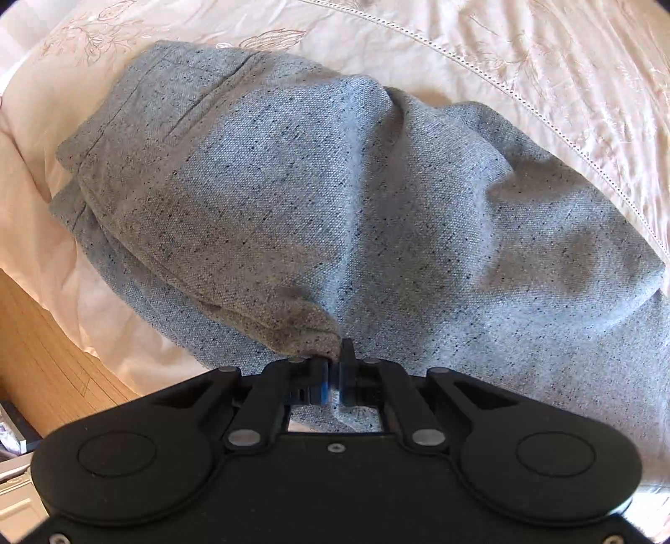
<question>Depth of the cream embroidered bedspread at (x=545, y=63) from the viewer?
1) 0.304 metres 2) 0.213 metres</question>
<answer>1) 0.304 metres</answer>
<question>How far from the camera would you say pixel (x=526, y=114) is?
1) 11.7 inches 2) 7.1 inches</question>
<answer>1) 11.7 inches</answer>
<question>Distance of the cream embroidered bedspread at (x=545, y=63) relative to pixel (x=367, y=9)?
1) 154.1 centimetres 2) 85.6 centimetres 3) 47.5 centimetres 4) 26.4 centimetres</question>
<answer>4) 26.4 centimetres</answer>
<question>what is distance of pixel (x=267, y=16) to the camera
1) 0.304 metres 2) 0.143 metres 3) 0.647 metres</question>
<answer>1) 0.304 metres</answer>
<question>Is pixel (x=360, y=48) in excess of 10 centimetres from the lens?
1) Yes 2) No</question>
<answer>1) Yes</answer>
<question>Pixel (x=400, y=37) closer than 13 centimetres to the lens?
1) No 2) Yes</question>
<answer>1) No</answer>
